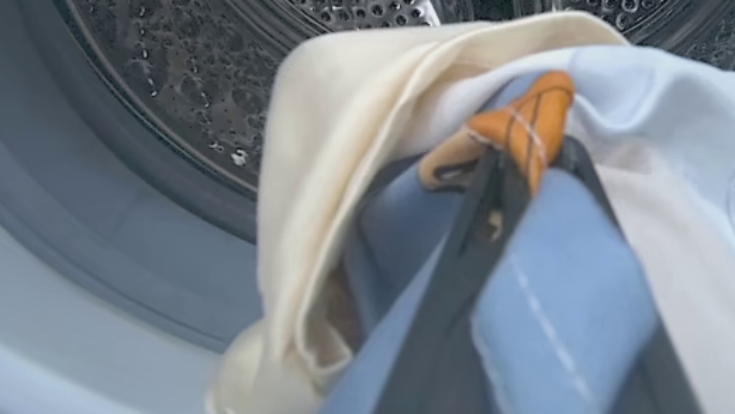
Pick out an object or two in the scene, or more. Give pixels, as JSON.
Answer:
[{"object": "clothes", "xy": [365, 152]}]

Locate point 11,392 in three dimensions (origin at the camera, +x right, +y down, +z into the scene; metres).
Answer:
(-0.149, 0.077, 0.364)

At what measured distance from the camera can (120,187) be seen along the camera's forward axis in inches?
13.16

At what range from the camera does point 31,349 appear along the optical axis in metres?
0.357

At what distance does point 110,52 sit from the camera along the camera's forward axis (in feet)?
1.139

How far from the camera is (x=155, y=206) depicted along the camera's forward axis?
346 mm

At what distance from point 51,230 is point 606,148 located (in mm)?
250

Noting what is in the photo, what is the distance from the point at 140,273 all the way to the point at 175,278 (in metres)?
0.015

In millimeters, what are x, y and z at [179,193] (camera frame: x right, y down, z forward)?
(-84, -8, 358)

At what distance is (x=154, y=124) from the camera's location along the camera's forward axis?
36.1cm

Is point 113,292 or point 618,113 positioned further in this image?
point 113,292

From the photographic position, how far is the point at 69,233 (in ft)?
0.998

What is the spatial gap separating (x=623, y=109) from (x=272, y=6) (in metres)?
0.552

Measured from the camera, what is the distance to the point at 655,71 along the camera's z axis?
101mm

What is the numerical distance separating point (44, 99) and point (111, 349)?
11.5 centimetres

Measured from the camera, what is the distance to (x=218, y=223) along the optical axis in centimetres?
36.3
